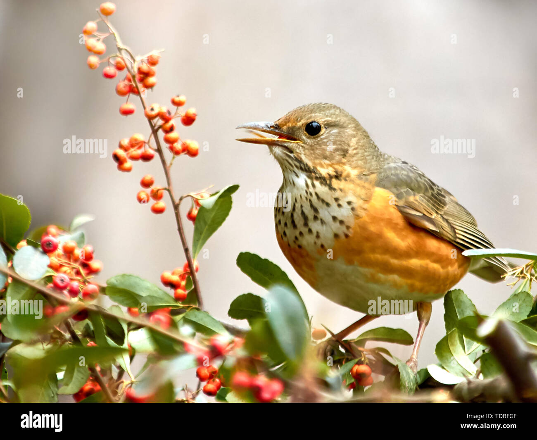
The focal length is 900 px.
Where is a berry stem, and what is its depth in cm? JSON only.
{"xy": [164, 166], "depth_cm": 35.6}
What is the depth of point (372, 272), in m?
0.47
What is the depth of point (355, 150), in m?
0.51
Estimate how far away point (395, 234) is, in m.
0.48
